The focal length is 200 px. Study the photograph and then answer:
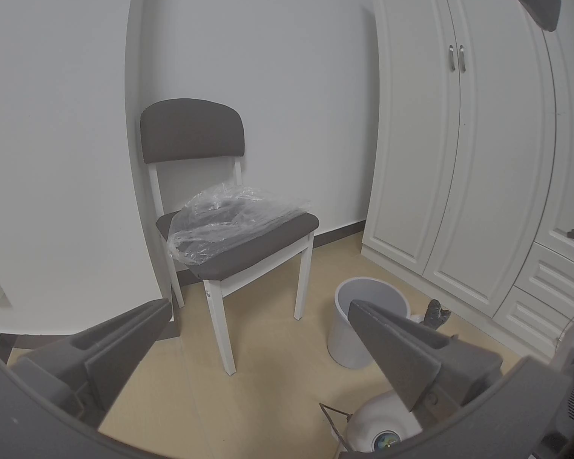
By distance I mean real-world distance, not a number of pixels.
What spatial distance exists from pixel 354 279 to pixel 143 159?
79.6 centimetres

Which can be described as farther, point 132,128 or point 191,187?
point 191,187

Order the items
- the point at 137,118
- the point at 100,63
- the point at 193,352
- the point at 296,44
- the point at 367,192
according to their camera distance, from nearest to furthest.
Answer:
the point at 100,63 → the point at 137,118 → the point at 193,352 → the point at 296,44 → the point at 367,192

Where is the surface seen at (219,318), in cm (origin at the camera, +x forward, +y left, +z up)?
(40.9, 14.6, -20.5)

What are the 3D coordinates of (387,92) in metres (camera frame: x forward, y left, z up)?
(0.770, -0.518, 0.643)

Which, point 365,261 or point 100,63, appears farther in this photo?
point 365,261

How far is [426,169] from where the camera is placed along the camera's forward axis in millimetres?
751

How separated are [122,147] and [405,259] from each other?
3.995 ft

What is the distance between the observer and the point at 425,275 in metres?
0.863

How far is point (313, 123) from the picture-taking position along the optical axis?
35.57 inches

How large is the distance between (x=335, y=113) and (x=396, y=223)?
66.6cm

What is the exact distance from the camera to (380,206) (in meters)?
1.012

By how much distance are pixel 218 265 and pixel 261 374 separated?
1.471ft

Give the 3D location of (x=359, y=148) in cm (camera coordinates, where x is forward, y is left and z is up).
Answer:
(115.9, -47.3, 50.4)

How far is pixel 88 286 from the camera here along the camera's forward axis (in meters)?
0.388

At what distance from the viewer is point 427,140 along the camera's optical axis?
2.319 feet

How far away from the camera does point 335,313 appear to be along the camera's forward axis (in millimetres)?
554

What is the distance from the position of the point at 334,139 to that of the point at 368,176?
1.485 feet

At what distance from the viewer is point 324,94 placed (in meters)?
0.873

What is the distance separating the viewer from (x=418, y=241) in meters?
0.867

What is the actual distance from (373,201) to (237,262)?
0.911 meters

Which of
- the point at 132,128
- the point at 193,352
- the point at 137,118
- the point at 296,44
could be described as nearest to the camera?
the point at 132,128

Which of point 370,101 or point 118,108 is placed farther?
point 370,101
